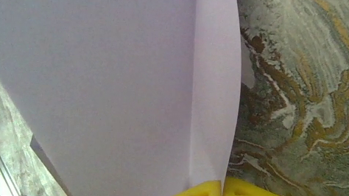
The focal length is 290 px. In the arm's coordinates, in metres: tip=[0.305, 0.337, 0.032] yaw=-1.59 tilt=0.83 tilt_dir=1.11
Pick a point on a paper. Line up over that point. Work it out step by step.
Paper: pixel (114, 70)
Where the gripper would land: (248, 180)
Error right in the image ~ -0.030 m
Error up in the image ~ 0.040 m
Image right, in the arm's axes = (cos(yaw), sin(yaw)) = (cos(-1.59), sin(-1.59)) = (-0.019, -1.000)
Image up, in the arm's axes = (-sin(yaw), cos(yaw)) = (1.000, -0.019)
Move = error right * image right + error up * image up = -0.030 * (-0.019, -1.000) + 0.040 * (1.000, -0.019) = (0.041, 0.029) m
Target = tip + move = (0.305, 0.337) + (0.041, 0.029) = (0.346, 0.366) m
Distance to move = sqrt(0.041**2 + 0.029**2) = 0.050 m
Already lined up (within 0.02 m)? 0.050 >= 0.02, so no
